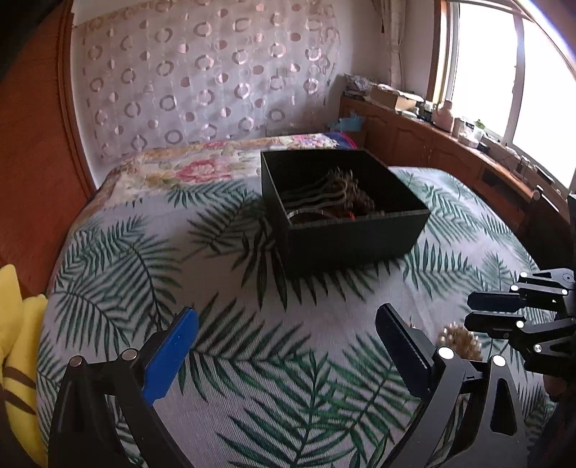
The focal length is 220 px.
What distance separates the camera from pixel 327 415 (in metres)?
0.10

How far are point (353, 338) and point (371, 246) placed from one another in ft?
0.24

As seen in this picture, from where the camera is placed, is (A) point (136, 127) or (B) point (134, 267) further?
(A) point (136, 127)

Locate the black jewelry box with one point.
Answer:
(346, 212)

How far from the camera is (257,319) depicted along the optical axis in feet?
0.50

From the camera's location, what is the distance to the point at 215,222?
224mm

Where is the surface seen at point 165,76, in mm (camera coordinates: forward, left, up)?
(1185, 981, 1350)

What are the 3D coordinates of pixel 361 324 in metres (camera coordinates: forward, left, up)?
(0.150, -0.055, -0.059)

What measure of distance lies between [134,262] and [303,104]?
2071 millimetres

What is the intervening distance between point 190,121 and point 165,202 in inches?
69.89

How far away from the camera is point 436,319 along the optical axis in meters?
0.15

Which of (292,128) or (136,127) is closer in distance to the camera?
(136,127)

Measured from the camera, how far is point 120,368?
52mm

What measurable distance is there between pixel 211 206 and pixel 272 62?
6.236ft

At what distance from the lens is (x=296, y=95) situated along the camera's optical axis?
1.67 metres

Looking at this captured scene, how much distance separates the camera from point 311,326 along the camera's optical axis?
0.15 metres

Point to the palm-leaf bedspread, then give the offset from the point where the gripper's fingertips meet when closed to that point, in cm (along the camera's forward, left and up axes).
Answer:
(252, 342), offset (0.9, 2.4, -3.1)

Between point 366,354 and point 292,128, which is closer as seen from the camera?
point 366,354

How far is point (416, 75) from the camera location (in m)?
1.28
